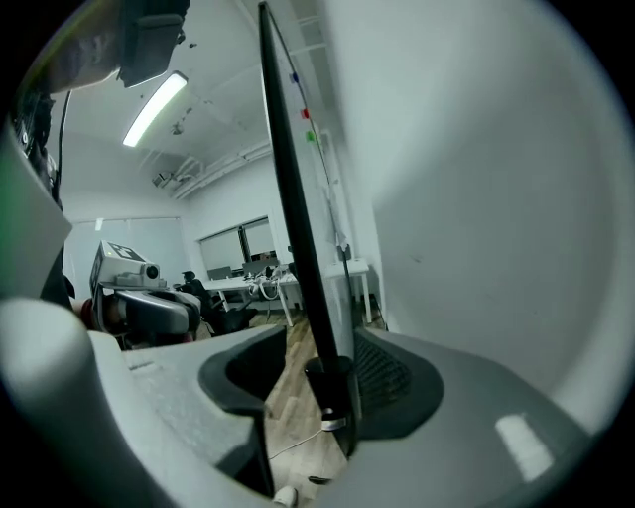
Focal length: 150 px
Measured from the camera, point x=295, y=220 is 0.084m away.
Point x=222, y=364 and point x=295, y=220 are 0.081m apart.
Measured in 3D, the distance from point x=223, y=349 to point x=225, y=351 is 0.003m.
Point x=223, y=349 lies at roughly 0.064m from the camera.
